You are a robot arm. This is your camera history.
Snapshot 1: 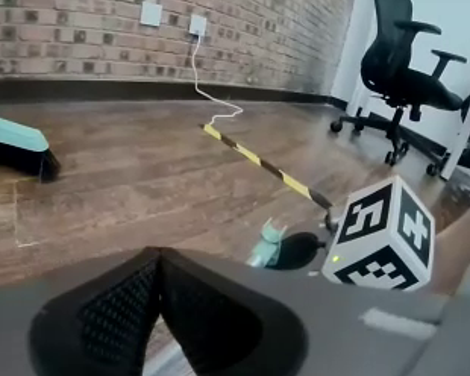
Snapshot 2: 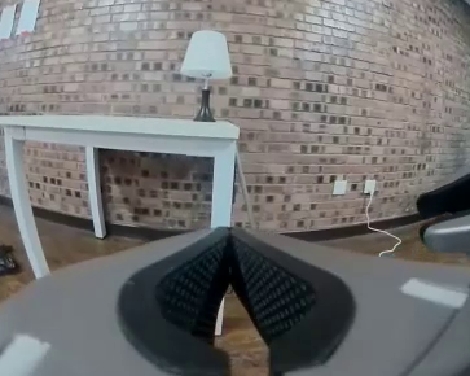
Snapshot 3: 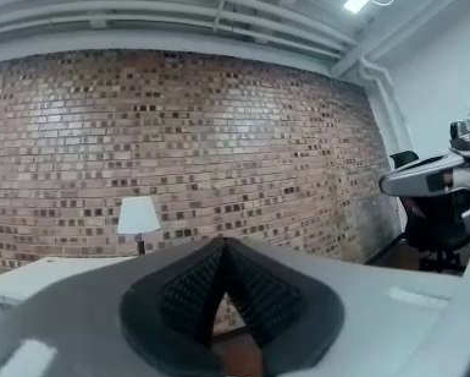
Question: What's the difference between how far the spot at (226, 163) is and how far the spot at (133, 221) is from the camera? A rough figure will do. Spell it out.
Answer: Fifty-five centimetres

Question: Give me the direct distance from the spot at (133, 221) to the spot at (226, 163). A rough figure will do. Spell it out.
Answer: Seventy-eight centimetres

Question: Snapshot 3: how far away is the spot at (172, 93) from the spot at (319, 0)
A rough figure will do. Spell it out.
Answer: Two hundred centimetres

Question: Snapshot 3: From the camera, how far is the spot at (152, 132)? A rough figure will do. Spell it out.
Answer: One hundred nineteen centimetres

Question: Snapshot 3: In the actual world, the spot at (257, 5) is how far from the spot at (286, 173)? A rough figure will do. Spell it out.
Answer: One hundred forty-eight centimetres

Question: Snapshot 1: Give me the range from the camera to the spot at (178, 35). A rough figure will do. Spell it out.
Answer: Eighty-six centimetres

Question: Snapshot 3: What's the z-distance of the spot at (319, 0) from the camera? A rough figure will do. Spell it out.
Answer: One hundred thirty-one centimetres

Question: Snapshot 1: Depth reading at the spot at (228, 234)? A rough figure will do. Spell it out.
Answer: Forty-three centimetres

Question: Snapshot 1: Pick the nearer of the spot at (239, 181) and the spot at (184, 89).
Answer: The spot at (239, 181)

